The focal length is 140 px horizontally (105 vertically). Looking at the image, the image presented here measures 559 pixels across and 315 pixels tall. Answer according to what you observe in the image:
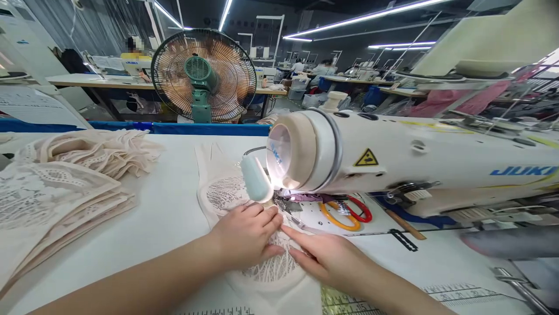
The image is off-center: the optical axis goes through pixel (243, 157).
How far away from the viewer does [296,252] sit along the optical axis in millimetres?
206

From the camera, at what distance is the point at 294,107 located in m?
3.483

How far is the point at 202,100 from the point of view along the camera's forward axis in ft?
1.927

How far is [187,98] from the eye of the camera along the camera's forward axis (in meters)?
0.649

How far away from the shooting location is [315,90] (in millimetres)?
3925

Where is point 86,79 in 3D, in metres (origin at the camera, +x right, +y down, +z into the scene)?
(-1.399, -0.929, 1.229)

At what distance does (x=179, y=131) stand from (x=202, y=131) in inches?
3.88

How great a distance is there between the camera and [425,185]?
0.127m

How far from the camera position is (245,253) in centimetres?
17.3

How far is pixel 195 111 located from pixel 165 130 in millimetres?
182

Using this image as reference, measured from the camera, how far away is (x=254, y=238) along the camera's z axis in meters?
0.189

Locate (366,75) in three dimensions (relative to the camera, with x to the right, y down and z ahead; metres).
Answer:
(2.461, -2.161, 2.735)

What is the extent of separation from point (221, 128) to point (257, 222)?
0.548 m

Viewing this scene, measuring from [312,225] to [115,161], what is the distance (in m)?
0.432

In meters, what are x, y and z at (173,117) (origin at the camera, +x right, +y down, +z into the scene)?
(-1.003, -0.752, 1.981)

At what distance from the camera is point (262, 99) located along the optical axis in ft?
5.854

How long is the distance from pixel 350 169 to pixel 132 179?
0.399 meters
